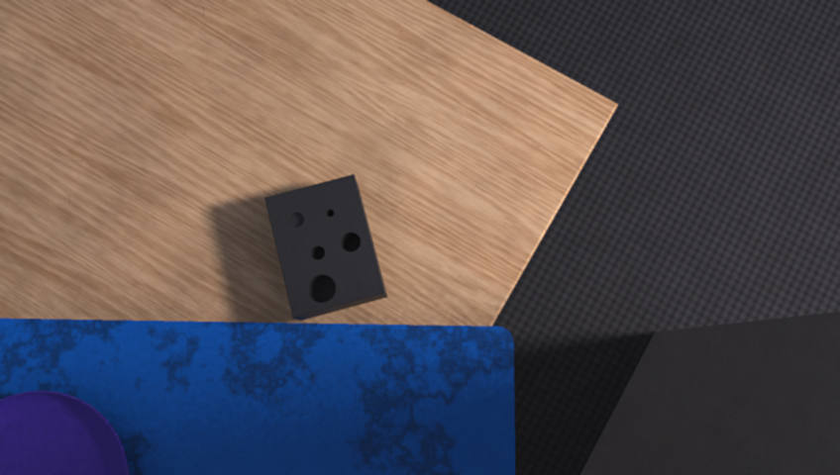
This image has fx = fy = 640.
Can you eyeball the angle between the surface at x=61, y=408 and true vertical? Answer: approx. 66 degrees
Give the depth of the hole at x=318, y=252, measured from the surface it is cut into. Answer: approx. 2.1 cm
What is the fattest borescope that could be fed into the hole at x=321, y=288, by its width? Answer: approx. 2.2 cm
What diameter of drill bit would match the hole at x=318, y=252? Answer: approx. 1.1 cm
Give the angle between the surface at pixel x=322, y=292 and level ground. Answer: approx. 0 degrees
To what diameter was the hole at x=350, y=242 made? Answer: approx. 1.6 cm
